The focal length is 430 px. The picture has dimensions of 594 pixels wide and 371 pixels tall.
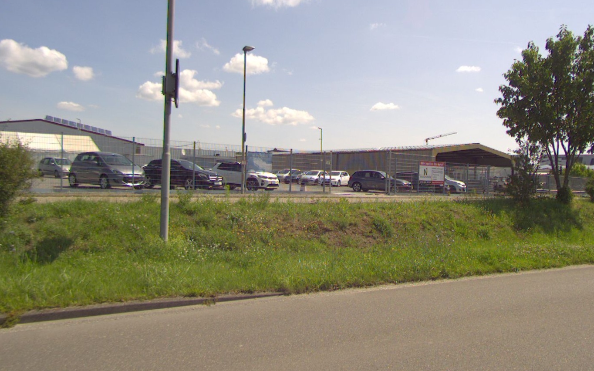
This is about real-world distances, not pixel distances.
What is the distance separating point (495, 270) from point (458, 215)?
4929mm

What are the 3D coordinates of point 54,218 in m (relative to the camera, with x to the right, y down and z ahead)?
(-4.06, 0.53, 7.30)

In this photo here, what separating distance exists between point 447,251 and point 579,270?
238 cm

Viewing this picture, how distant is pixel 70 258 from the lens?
20.2ft

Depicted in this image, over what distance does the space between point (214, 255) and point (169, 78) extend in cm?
294

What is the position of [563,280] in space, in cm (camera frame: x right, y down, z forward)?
(417, 143, 660)

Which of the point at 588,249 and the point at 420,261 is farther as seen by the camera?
the point at 588,249

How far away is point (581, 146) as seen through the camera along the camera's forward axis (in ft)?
51.6

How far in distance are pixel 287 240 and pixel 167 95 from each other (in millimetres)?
3590

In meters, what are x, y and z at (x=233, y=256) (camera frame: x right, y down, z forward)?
(-1.04, 1.13, 7.09)

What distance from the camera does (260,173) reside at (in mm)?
22080

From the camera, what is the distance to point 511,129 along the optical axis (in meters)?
17.1

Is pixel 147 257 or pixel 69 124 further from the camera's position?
pixel 69 124

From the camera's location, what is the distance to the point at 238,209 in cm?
927

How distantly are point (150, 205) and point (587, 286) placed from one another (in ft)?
25.2

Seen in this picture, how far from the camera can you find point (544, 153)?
53.6 ft

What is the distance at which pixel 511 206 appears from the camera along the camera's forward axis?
45.7 ft

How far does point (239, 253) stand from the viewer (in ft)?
23.5

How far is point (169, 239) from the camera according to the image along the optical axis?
726 centimetres

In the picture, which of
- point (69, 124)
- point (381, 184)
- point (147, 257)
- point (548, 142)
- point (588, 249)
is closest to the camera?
point (147, 257)

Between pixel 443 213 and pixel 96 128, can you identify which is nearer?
pixel 443 213

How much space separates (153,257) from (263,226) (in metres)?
2.69

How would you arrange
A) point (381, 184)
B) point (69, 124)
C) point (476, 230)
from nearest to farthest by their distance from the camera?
1. point (476, 230)
2. point (381, 184)
3. point (69, 124)
